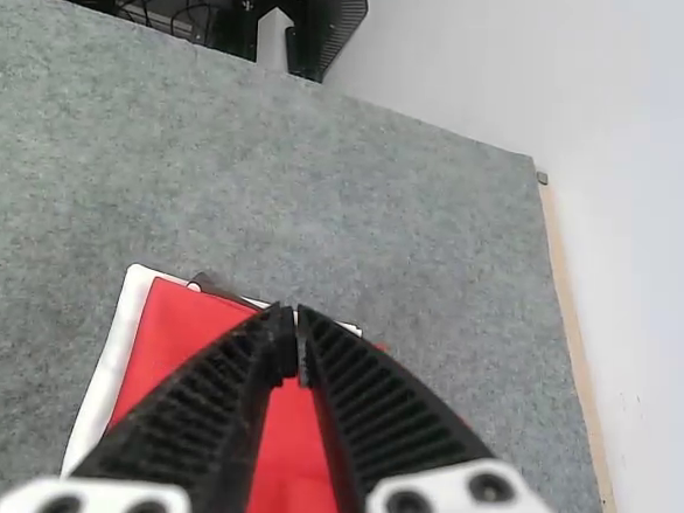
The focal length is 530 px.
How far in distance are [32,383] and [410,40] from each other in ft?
2.38

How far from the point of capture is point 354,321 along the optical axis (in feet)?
1.34

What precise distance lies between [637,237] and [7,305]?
47.2 centimetres

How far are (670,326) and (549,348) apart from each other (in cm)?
9.6

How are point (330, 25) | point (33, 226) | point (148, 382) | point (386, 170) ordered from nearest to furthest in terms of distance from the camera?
point (148, 382), point (33, 226), point (386, 170), point (330, 25)

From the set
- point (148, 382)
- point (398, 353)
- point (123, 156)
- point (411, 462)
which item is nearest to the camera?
point (411, 462)

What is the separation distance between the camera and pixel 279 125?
0.44 meters

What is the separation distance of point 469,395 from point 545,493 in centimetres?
9.6

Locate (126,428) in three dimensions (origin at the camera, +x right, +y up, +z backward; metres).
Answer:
(-0.037, -0.029, -0.090)

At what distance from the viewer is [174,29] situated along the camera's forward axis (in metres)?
1.23

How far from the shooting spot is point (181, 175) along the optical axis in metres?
0.38

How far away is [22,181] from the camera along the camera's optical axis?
32.8 centimetres

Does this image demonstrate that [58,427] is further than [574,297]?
No

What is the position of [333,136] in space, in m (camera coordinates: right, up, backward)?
(-0.008, 0.106, -0.464)

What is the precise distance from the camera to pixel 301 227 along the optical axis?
416 mm

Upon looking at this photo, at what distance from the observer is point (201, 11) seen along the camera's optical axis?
1.28 meters

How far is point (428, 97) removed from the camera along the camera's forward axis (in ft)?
2.50

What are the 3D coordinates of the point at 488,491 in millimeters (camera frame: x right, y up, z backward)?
(22, -35, -80)

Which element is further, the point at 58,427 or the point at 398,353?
the point at 398,353

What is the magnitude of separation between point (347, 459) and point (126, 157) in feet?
1.10

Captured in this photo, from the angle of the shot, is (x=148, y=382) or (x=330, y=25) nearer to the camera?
(x=148, y=382)

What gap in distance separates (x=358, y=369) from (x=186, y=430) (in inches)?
1.41

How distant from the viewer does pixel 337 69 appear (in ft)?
3.49
